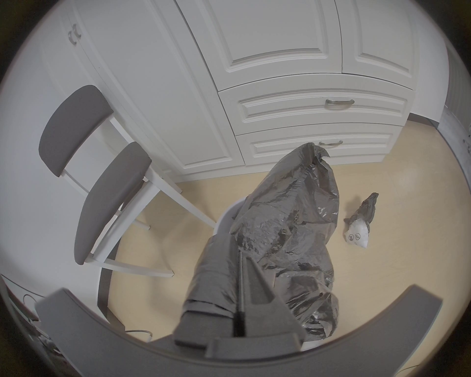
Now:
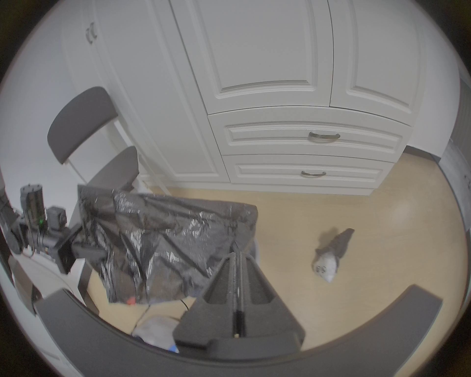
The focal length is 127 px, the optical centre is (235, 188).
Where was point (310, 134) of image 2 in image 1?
[327, 101]
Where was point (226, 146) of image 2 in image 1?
[240, 124]
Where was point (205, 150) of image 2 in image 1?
[216, 132]
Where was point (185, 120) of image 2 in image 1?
[191, 102]
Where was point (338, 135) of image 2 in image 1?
[353, 101]
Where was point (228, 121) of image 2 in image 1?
[242, 95]
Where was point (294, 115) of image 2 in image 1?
[309, 83]
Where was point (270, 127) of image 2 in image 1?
[287, 97]
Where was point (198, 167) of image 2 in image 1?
[208, 153]
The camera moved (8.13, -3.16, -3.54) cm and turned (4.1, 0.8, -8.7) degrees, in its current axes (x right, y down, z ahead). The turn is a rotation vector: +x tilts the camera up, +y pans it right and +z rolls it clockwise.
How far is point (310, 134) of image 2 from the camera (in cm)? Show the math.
Same point in image 1: (327, 101)
Lens distortion: too large to triangulate
Estimated depth ≈ 36.1 cm
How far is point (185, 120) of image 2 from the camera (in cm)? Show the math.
Same point in image 1: (191, 102)
Lens distortion: too large to triangulate
Estimated depth ≈ 43.5 cm
